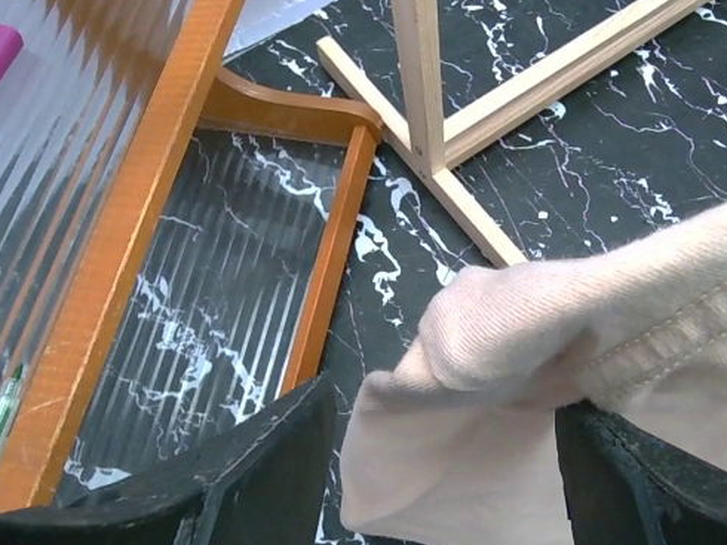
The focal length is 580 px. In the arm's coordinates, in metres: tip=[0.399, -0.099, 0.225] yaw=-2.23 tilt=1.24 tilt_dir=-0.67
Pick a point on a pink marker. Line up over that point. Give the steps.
Pink marker: at (6, 42)
Spot straight below the gripper: (441, 395)
Error right in the image ≈ -0.196 m
Error up in the image ≈ 0.172 m
Image right, in the arm's axes = (cos(yaw), sin(yaw)) = (cos(-2.23), sin(-2.23)) = (-0.612, -0.790)
Image up, in the arm's axes = (-sin(yaw), cos(yaw)) = (0.790, -0.612)
Move = error right · image right + error up · image up = -0.196 · (-0.612, -0.790) + 0.172 · (0.790, -0.612) = (0.256, 0.050) m
New position = tip + move = (0.399, -0.099) + (0.256, 0.050) = (0.655, -0.049) m
Distance to move = √(0.256² + 0.050²) = 0.261 m
Lined up already (within 0.02 m)? 0.261 ≥ 0.02, so no
